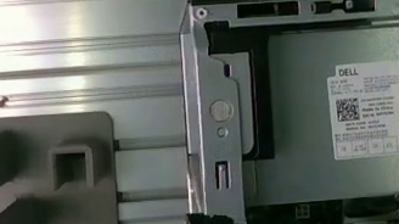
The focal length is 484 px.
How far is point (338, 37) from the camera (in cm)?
21.7
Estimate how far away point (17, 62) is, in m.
0.374
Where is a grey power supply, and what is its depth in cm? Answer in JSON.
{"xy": [373, 118], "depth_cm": 21.7}
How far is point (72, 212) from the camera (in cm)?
36.4
